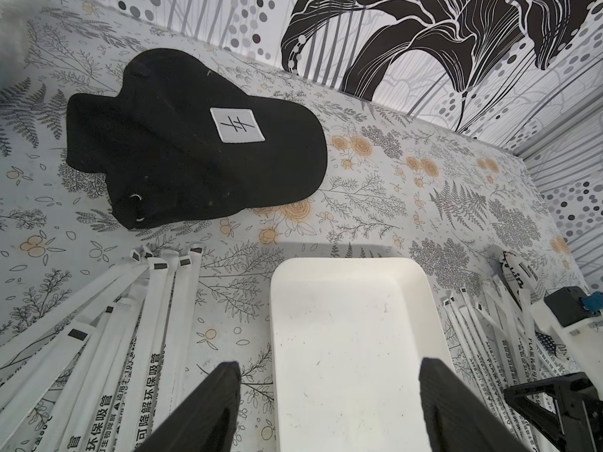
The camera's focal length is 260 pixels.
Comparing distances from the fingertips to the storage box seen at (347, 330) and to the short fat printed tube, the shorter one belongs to the storage box.
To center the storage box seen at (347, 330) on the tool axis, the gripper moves 24 millimeters right and 131 millimeters down.
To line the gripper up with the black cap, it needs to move 112 millimeters left.
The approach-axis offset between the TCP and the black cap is 159 millimeters.
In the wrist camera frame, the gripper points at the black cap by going up.
